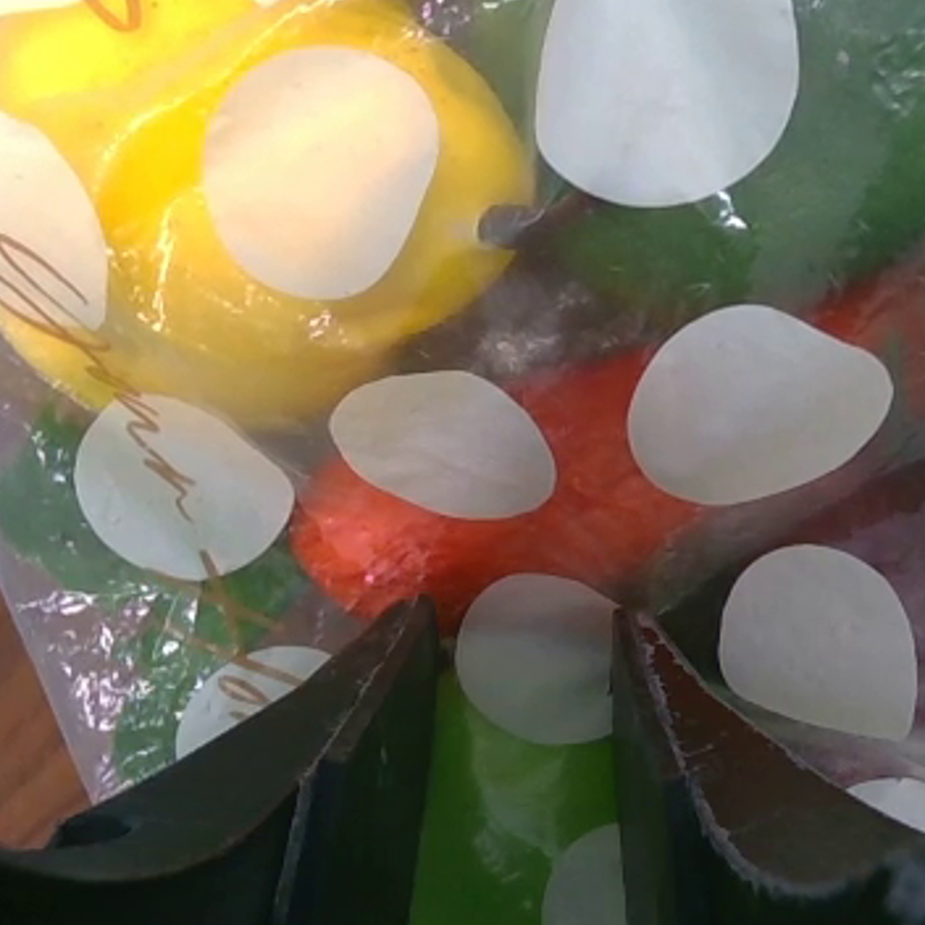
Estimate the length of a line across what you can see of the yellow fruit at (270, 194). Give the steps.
True span: about 4.5 cm
Edges: (137, 26), (392, 347)
Apparent span = sqrt((392 - 137)^2 + (347 - 26)^2) = 410 px
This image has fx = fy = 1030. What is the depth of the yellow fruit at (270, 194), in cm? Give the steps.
Depth = focal length * true span / apparent span = 1030 * 4.5 / 410 = 11.3 cm
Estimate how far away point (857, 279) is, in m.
0.11
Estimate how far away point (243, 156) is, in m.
0.11
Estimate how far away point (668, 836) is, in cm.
7.5
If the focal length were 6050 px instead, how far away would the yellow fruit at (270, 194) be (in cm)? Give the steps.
Depth = focal length * true span / apparent span = 6050 * 4.5 / 410 = 66.4 cm
